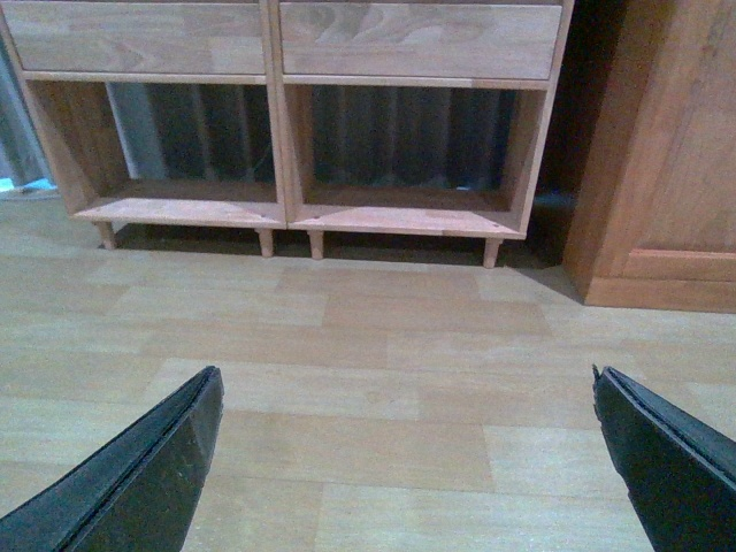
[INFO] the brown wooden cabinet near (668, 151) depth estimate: 85.0 centimetres.
